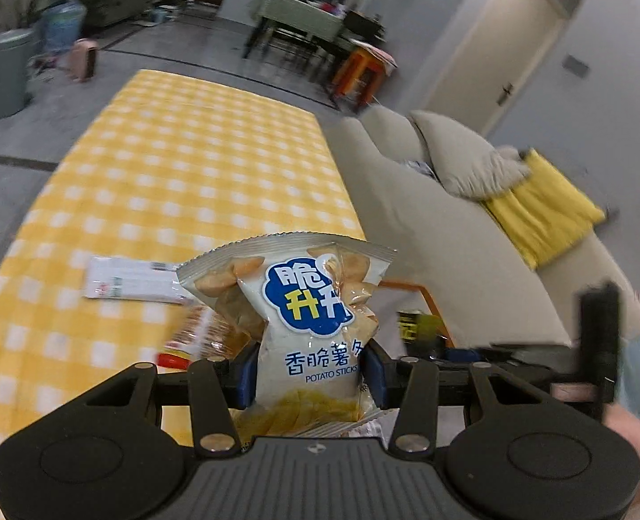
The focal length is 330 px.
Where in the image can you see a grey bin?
(3,75)

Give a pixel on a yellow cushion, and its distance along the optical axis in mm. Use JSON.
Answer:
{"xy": [542, 208], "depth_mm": 1028}

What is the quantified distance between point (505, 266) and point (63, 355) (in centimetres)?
105.5

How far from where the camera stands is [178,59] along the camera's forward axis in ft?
7.001

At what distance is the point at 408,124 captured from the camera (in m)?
1.214

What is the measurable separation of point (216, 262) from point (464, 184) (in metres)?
1.155

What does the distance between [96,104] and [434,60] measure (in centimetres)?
241.6

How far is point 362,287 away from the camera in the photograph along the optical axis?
0.142 meters

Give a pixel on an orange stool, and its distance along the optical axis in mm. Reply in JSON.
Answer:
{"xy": [352, 70], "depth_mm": 2581}

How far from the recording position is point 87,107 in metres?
1.213

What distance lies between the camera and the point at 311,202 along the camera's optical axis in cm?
65.3

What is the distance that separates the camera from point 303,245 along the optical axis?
0.133 m

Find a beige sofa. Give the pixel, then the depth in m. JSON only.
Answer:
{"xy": [448, 219], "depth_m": 0.930}

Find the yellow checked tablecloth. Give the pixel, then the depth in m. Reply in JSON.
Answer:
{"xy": [172, 161], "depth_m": 0.547}

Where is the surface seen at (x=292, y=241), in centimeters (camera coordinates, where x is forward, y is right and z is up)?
(13.1, -1.1, 0.7)

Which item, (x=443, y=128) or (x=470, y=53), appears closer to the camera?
(x=443, y=128)

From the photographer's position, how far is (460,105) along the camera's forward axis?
8.454 ft

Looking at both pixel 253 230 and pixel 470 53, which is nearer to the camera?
pixel 253 230

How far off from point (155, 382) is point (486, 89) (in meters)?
3.267

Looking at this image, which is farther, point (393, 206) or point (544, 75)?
point (544, 75)

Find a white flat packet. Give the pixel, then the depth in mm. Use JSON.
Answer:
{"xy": [130, 280], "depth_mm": 349}

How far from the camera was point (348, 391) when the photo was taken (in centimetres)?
11.9

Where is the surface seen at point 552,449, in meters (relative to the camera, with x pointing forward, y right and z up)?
(0.048, 0.049, -0.039)
